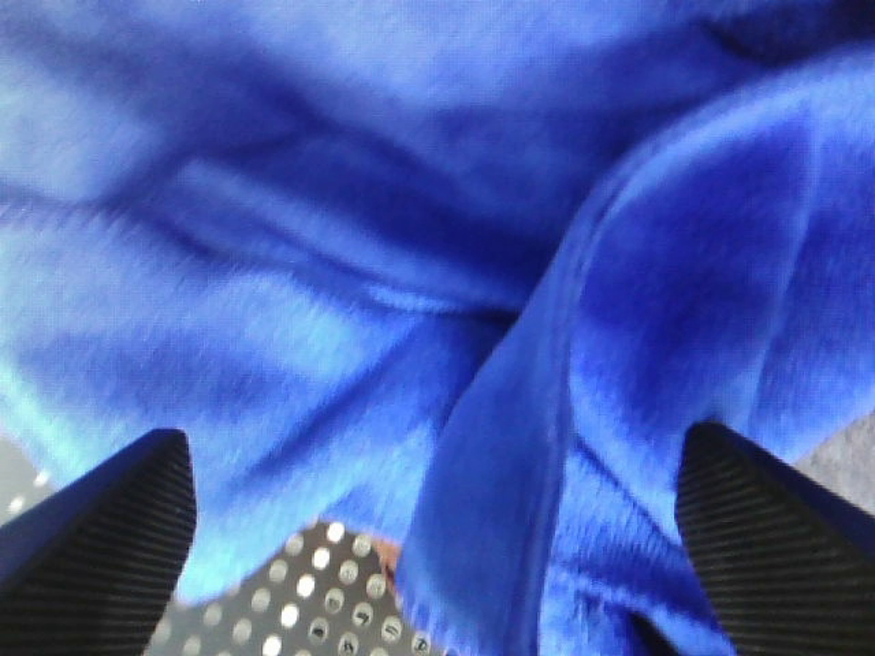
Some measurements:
<question>Where does the towel at (412, 246) sit laterally compared with the fingertips in m?</question>
<answer>0.004 metres to the left</answer>
<question>If the end effector travels 0.07 metres straight along where it's pointed, does it stop short of the towel at (412, 246)?
[A] No
[B] Yes</question>
<answer>[A] No</answer>
<question>up or down in the cam view to aim at the towel at (412, 246)
[A] down
[B] up</question>
<answer>[B] up</answer>
